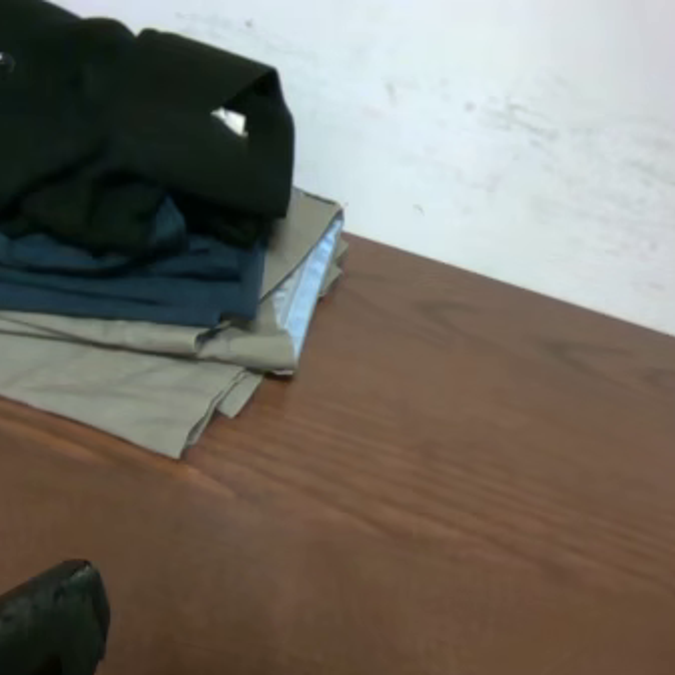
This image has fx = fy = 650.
Question: What is the depth gap between the gripper fingertips and the cloth at column 49, row 123, along the approach direction only? Use a full sentence.
Answer: For the fingertips to be even with the cloth at column 49, row 123, the arm must advance 30.1 centimetres.

Question: Looking at the image, how far left or right of the fingertips is the cloth at column 49, row 123? Use a full sentence.
Answer: The left/right gap between the gripper fingers and the cloth at column 49, row 123 measures 20.1 centimetres left.

Question: In the picture from the camera on the wrist, what's the up/down difference between the cloth at column 49, row 123 and the gripper's direction line? Use a full sentence.
Answer: In the gripper's frame, the cloth at column 49, row 123's up/down displacement from the approach line is 3.4 centimetres up.

